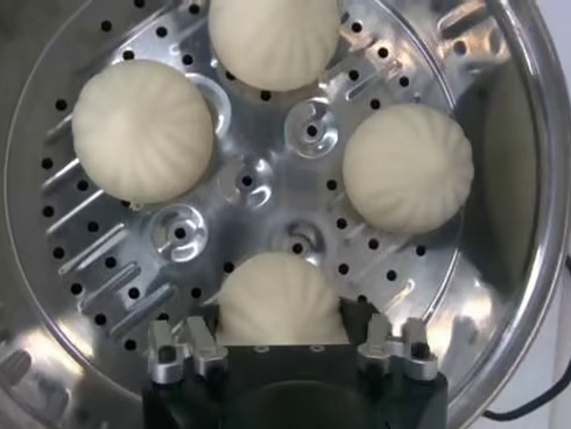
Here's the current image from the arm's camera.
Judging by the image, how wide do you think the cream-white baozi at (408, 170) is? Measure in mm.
67

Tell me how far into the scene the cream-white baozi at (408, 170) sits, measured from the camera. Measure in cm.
19.7

